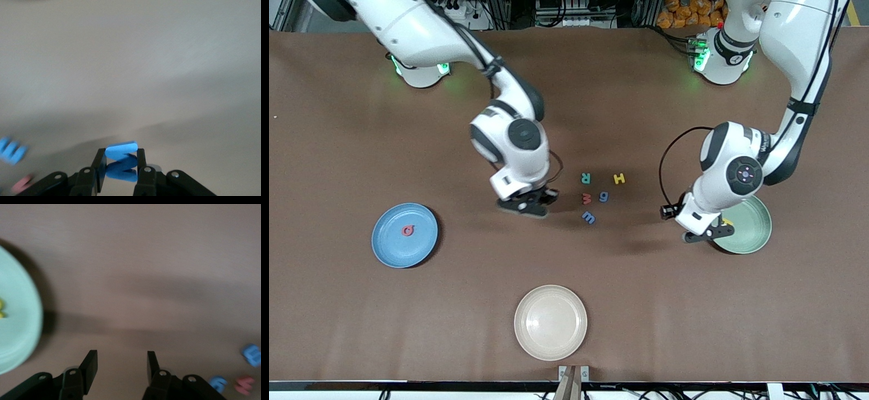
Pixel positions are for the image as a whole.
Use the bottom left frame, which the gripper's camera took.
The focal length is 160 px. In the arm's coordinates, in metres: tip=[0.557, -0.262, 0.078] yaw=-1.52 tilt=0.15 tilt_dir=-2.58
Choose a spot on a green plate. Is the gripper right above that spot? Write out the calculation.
Green plate: at (16, 331)
Spot straight below the gripper: (121, 332)
Error right in the image ≈ -0.151 m
Error up in the image ≈ 0.012 m
Image right, in the arm's axes = (cos(yaw), sin(yaw)) = (cos(-1.52), sin(-1.52)) = (0.051, -0.999)
Image up, in the arm's axes = (-sin(yaw), cos(yaw)) = (0.999, 0.051)
Move = error right × image right + error up × image up = -0.151 × (0.051, -0.999) + 0.012 × (0.999, 0.051) = (0.004, 0.151) m
New position = tip + move = (0.557, -0.262) + (0.004, 0.151) = (0.561, -0.111) m
Distance to move = √(0.004² + 0.151²) = 0.151 m
Lined up (within 0.02 m)? 0.151 ≥ 0.02, so no
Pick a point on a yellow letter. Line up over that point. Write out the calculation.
Yellow letter: at (2, 308)
Spot straight below the gripper: (121, 332)
Error right in the image ≈ -0.164 m
Error up in the image ≈ 0.045 m
Image right, in the arm's axes = (cos(yaw), sin(yaw)) = (cos(-1.52), sin(-1.52)) = (0.051, -0.999)
Image up, in the arm's axes = (-sin(yaw), cos(yaw)) = (0.999, 0.051)
Move = error right × image right + error up × image up = -0.164 × (0.051, -0.999) + 0.045 × (0.999, 0.051) = (0.037, 0.166) m
New position = tip + move = (0.557, -0.262) + (0.037, 0.166) = (0.594, -0.096) m
Distance to move = √(0.037² + 0.166²) = 0.170 m
Lined up already (within 0.02 m)? 0.170 ≥ 0.02, so no
